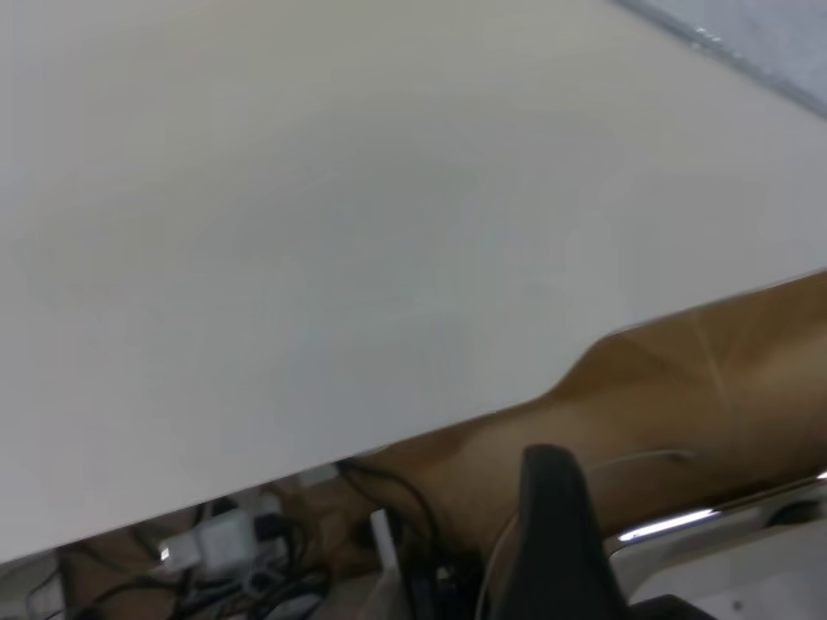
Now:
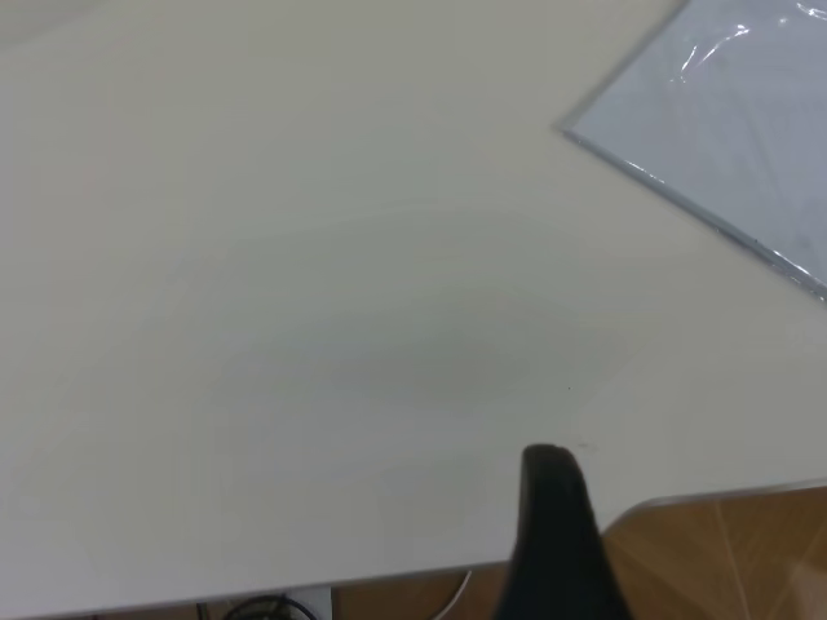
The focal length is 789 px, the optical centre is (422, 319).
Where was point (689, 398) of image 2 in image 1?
[640, 219]
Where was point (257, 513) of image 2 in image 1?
[228, 412]
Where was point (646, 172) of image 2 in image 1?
out of view
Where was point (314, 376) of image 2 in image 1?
[254, 263]
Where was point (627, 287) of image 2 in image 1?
[566, 107]
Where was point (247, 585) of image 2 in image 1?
[235, 482]
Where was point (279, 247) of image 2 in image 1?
[183, 122]
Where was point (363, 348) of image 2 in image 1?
[299, 223]
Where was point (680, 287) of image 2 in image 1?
[621, 97]
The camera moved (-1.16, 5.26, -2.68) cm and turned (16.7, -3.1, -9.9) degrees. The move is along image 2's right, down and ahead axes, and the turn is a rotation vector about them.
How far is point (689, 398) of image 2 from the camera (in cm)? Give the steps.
In image 1: (640, 219)
Lens distortion: small
With the camera's turn undone = (640, 219) rotated by (-16.7, 3.1, 9.9) degrees = (684, 494)
Shift in y = 494 - 398 = 96 px
Pixels from centre = 494 - 319 = 175 px
Depth = (focal length · move down - pixels from centre · move ahead) / shift = (789 · 5.26 - 175 · (-2.68)) / 96 = (4150.14 - (-469)) / 96 = 4619.14 / 96 = 48.1 cm
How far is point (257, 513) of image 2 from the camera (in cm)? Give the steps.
In image 1: (228, 412)
Lens distortion: small
With the camera's turn undone = (228, 412) rotated by (-16.7, 3.1, 9.9) degrees = (226, 622)
Shift in y = 622 - 513 = 109 px
Pixels from centre = 622 - 319 = 303 px
Depth = (focal length · move down - pixels from centre · move ahead) / shift = (789 · 5.26 - 303 · (-2.68)) / 109 = (4150.14 - (-812.04)) / 109 = 4962.18 / 109 = 45.5 cm
